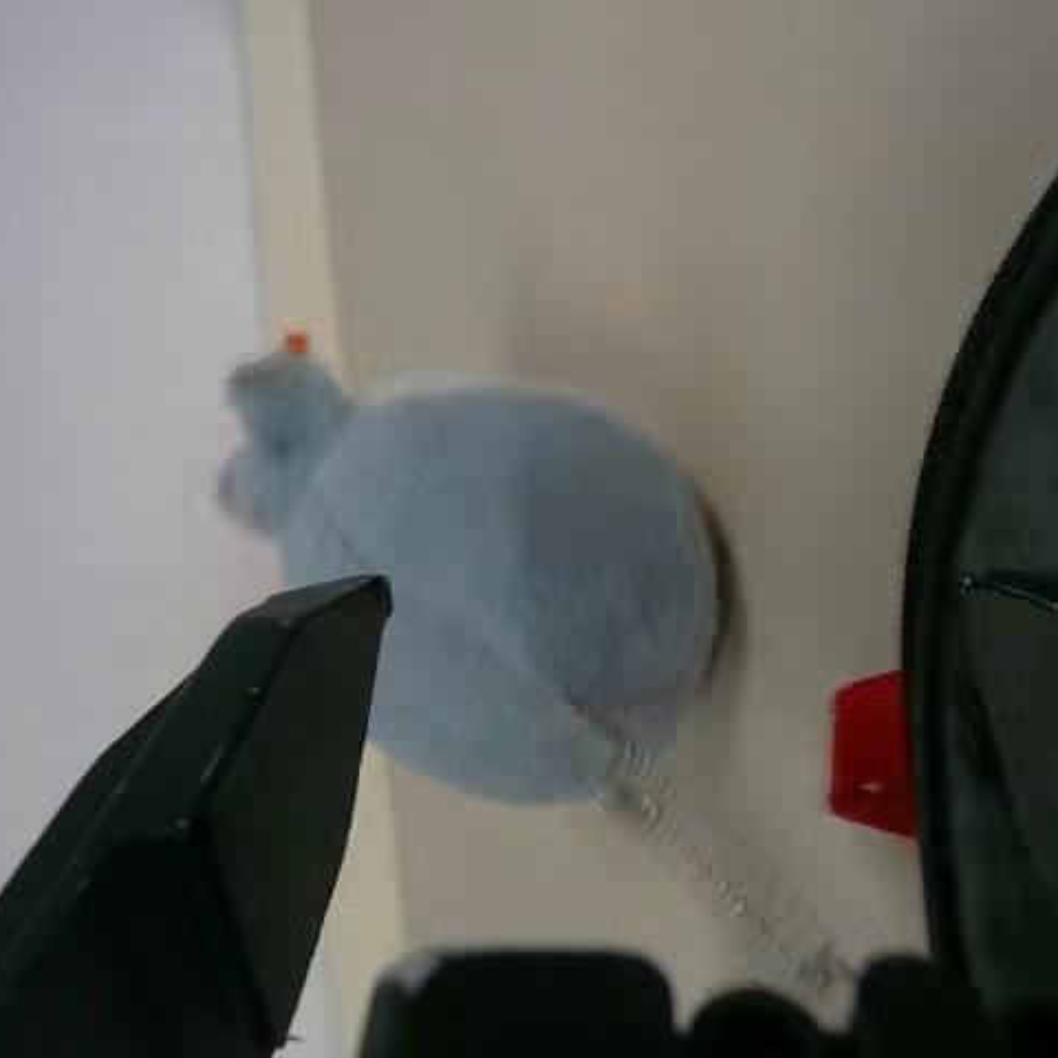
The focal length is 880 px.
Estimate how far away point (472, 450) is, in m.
0.138
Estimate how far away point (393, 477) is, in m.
0.140
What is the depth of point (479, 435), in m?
0.137
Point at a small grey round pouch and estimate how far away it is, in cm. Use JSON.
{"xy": [494, 585], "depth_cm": 13.2}
